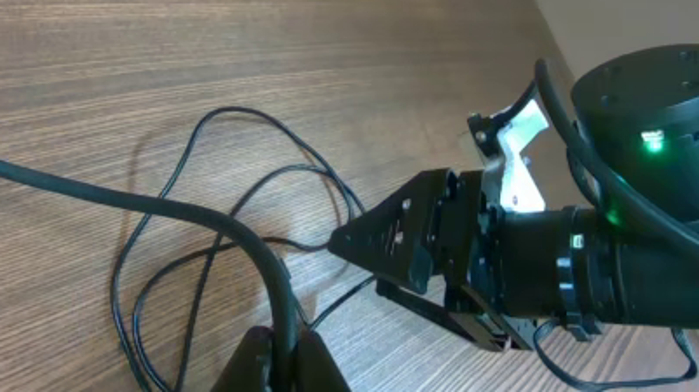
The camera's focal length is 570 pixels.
The spot at column 0, row 190 lies at roughly 28 centimetres from the camera.
Along the camera's viewing axis, the spot at column 201, row 108 is 39 centimetres out.
Seen from the camera, the spot at column 457, row 197 lies at a depth of 31 centimetres.
A straight line from the spot at column 441, row 126 to the spot at column 194, row 358 would be 38 centimetres long.
The distance between the lens and the spot at column 194, row 358 is 33 centimetres.
The camera is separated from the spot at column 502, row 250 by 30 centimetres.
